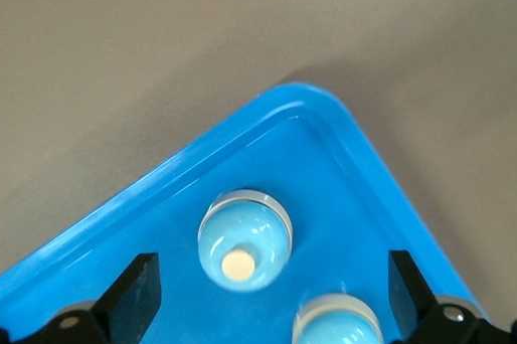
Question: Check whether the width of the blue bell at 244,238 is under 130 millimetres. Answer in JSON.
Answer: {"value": true}

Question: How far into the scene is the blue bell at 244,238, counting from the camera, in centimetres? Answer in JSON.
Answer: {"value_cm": 23.4}

